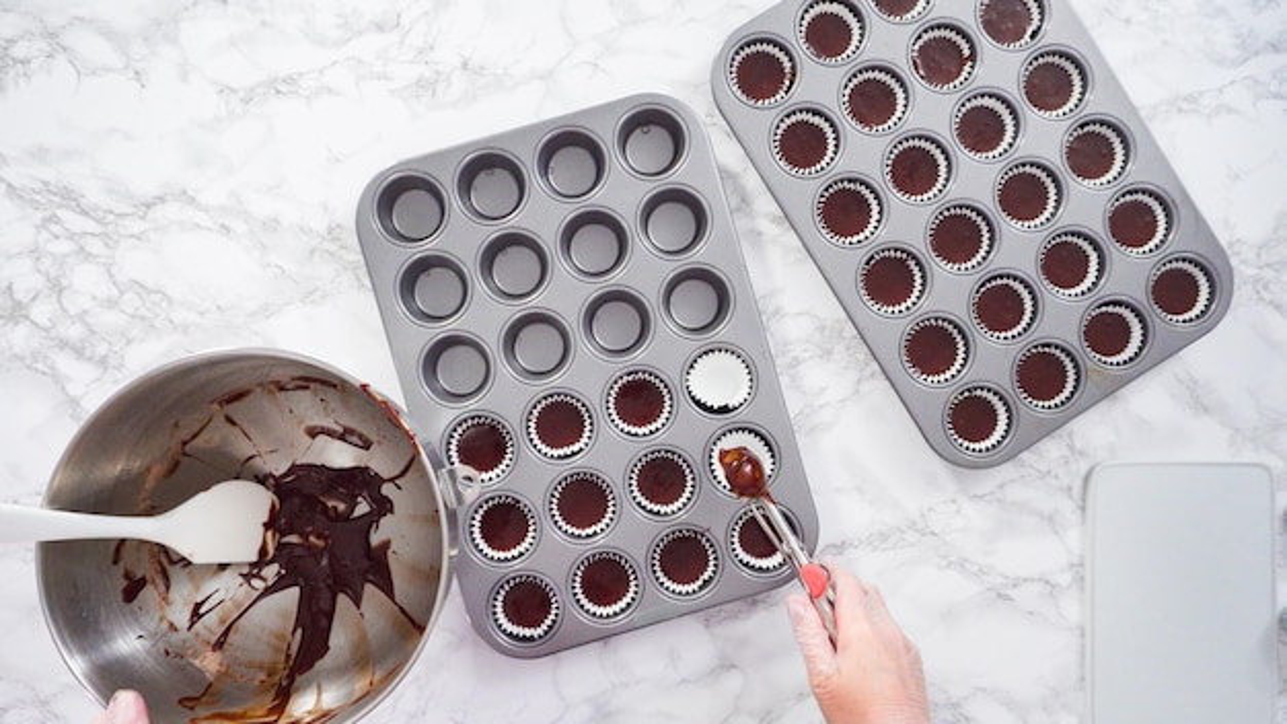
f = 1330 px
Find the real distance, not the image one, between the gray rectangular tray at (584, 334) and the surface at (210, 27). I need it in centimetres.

approx. 38.7 centimeters

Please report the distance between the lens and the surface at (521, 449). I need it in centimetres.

approx. 99.7 centimeters

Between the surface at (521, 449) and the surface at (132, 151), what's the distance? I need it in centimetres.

approx. 39.6 centimeters

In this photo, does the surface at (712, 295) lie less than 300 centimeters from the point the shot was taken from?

yes

